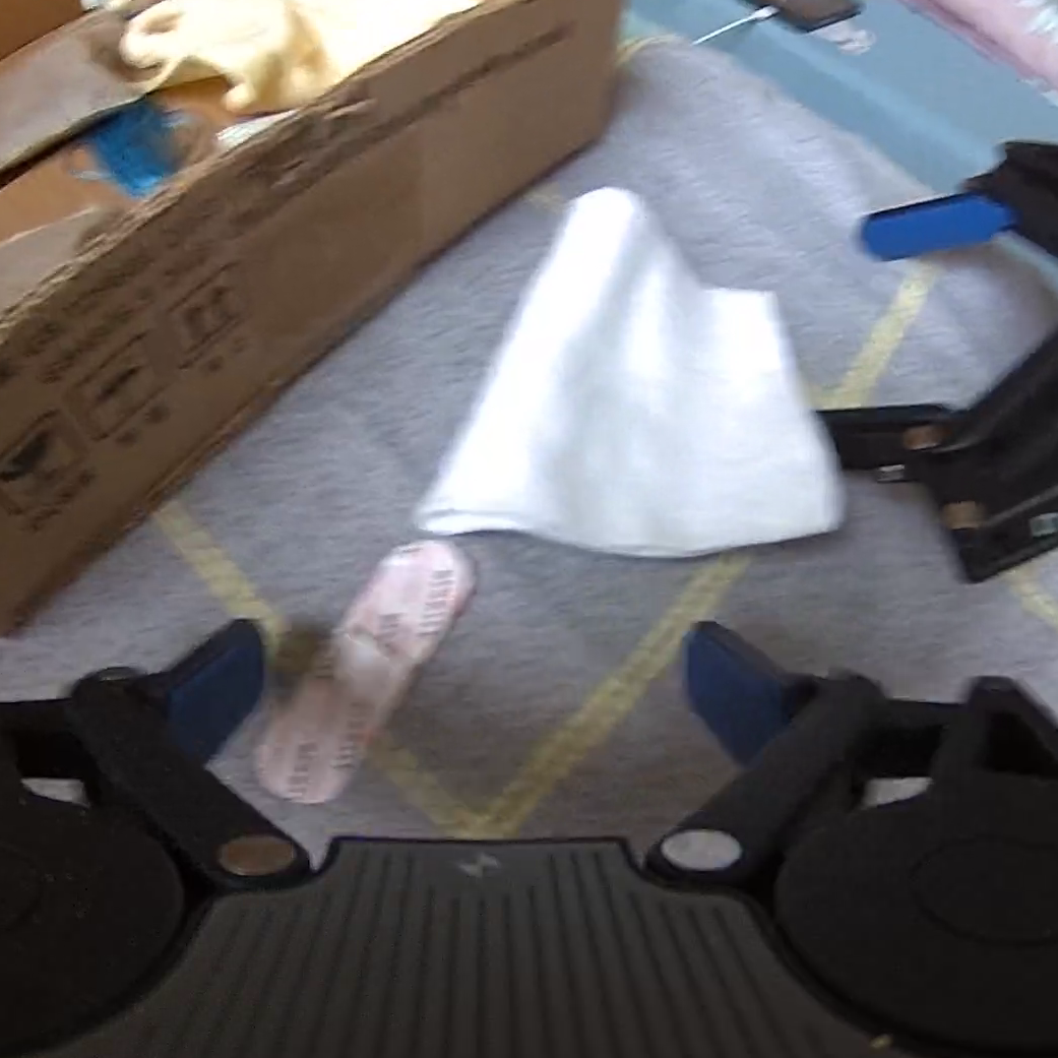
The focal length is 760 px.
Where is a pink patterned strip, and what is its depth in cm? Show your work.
Pixel: (369, 671)
Opposite edges: (325, 645), (403, 696)
Size in the image = √((403 - 325)² + (696 - 645)²) = 93 px
Actual size ≈ 2.1 cm
Distance = focal length × actual size / size in the image = 760 × 2.1 / 93 = 17.2 cm
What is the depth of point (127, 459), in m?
0.16
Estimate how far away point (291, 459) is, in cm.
19.1
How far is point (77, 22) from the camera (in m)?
0.28
